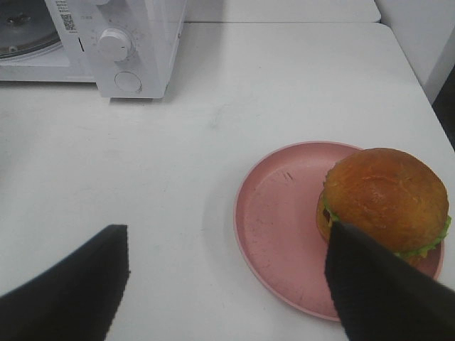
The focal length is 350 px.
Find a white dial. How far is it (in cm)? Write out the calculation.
Pixel: (114, 42)
Edges: (97, 44), (131, 44)
Size in the image = 131 - 97 = 34 px
Physical size ≈ 4.0 cm
Depth = focal length · physical size / size in the image = 350 · 4.0 / 34 = 41.2 cm
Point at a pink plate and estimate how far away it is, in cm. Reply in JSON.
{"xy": [281, 244], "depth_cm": 37.8}
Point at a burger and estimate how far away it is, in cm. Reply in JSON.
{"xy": [379, 190], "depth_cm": 28.9}
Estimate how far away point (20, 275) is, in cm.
36.9
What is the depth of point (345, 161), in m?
0.327
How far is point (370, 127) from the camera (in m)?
0.501
